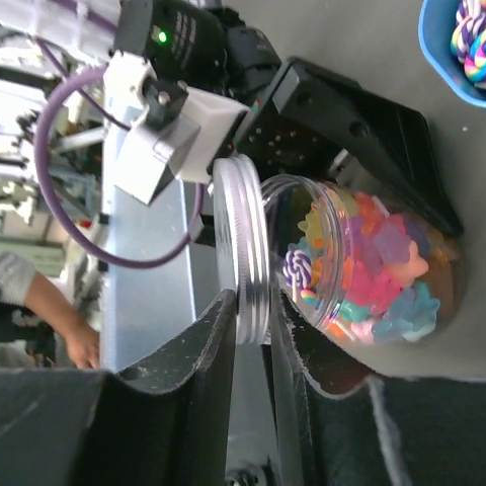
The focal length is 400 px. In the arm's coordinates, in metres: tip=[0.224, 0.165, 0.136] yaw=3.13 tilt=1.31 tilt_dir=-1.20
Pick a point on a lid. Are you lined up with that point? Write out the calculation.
Lid: pixel (240, 222)
Going straight down, the gripper lands at: (383, 310)
Offset right in the image ≈ 0.005 m, after correcting for the viewing angle (in raw pixels, the point is left of the landing spot)
Offset up in the image ≈ 0.027 m
Image right, in the arm's axes = (cos(yaw), sin(yaw)) = (cos(3.13), sin(3.13)) = (-1.000, 0.012)
Image up, in the arm's axes = (-sin(yaw), cos(yaw)) = (-0.012, -1.000)
Move = offset right · image right + offset up · image up = 0.005 · (-1.000, 0.012) + 0.027 · (-0.012, -1.000) = (-0.005, -0.027) m
New position = tip + move = (0.224, 0.165) + (-0.005, -0.027) = (0.219, 0.138) m
Distance to move = √((-0.005)² + (-0.027)²) = 0.027 m
Lined up (within 0.02 m)? 0.027 ≥ 0.02, so no
